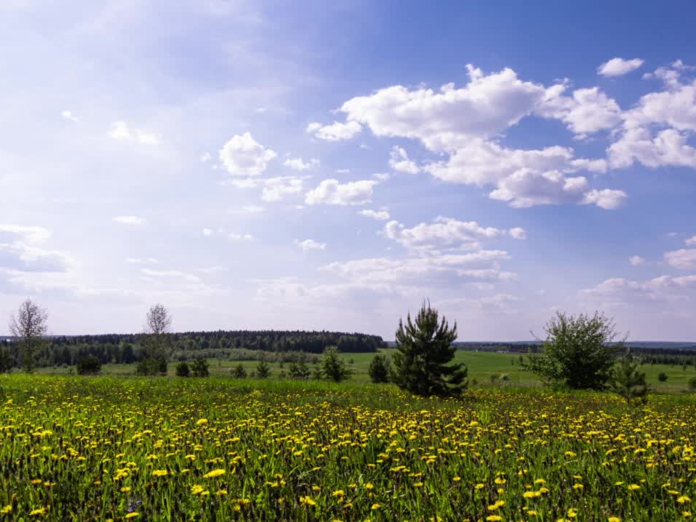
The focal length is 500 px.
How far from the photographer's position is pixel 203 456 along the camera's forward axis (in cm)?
657

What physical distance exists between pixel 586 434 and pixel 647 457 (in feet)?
4.93

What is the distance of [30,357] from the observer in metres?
63.9

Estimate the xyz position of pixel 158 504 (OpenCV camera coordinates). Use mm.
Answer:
(-1909, 2453, 4936)

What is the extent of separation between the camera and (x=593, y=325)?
37.9 meters

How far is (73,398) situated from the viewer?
44.4 ft

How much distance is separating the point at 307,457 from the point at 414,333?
15.2 meters

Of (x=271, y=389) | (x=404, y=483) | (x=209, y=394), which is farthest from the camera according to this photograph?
(x=271, y=389)

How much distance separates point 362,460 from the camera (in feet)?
21.8

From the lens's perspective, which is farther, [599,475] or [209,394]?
[209,394]

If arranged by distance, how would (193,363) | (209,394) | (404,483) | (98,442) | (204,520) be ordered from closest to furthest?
(204,520) → (404,483) → (98,442) → (209,394) → (193,363)

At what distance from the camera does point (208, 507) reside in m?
4.65

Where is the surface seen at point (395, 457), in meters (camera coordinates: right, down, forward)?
(0.64, 2.67, 6.77)

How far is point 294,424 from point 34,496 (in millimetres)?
4672

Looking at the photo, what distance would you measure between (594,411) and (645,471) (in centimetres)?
839

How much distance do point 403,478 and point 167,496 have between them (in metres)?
2.71

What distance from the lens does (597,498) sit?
5.15m

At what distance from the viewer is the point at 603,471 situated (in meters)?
6.14

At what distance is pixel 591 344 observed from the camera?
3738cm

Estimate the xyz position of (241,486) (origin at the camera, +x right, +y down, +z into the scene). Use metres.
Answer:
(-1.20, 2.54, 5.54)

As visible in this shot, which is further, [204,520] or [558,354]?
[558,354]

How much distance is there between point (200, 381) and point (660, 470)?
1959 centimetres

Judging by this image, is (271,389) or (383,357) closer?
(271,389)
